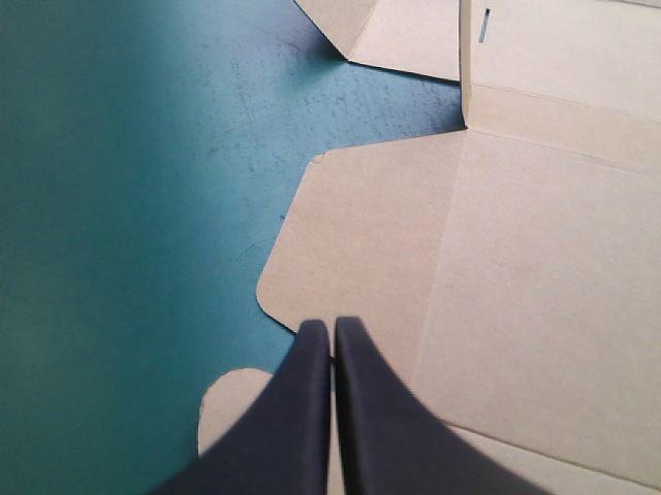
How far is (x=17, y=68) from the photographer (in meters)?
0.421

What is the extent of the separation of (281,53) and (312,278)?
232 mm

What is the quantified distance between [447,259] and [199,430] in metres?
0.168

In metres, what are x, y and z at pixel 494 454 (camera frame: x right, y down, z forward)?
(0.079, 0.110, 0.243)

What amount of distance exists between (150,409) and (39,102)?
0.879ft

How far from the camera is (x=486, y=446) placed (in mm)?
245

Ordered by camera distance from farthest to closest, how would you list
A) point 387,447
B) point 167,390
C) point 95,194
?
1. point 95,194
2. point 167,390
3. point 387,447

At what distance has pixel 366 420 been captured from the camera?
7.6cm

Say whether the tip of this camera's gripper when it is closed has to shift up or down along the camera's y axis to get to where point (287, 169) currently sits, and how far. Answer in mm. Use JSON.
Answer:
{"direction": "up", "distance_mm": 68}

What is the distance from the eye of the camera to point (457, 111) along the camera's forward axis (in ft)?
1.302

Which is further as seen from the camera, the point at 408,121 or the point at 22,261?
the point at 408,121

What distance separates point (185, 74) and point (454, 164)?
22.9 cm

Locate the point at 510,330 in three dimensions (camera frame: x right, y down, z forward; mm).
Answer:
(101, 60, 283)

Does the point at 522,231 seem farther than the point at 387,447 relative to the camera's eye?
Yes

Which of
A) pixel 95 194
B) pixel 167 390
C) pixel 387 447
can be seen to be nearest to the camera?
pixel 387 447

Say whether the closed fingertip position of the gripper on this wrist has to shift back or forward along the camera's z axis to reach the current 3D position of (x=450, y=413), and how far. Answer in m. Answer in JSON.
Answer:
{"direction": "forward", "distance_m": 0.134}

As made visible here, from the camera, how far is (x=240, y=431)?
2.91 inches

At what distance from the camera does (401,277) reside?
30.2 centimetres

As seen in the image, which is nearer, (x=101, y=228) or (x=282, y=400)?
(x=282, y=400)

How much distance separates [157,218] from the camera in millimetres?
327

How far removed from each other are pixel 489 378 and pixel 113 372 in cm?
19.3

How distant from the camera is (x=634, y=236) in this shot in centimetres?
32.4

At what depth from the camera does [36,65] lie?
1.389ft

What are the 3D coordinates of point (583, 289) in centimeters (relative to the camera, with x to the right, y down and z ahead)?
(14.9, 3.9, 30.0)

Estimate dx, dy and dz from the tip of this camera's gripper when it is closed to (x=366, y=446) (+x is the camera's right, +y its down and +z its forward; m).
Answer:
(0.004, -0.001, -0.051)

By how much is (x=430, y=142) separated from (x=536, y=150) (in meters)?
0.076

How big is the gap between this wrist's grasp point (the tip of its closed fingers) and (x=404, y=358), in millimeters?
162
